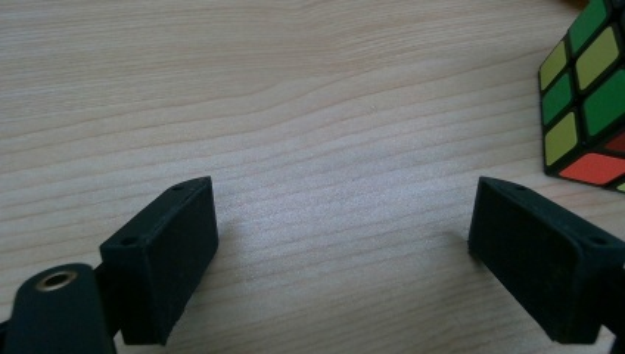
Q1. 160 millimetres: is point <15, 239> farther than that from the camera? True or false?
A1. False

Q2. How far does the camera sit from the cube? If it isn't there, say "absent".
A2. From the lens, the cube is about 102 millimetres away.

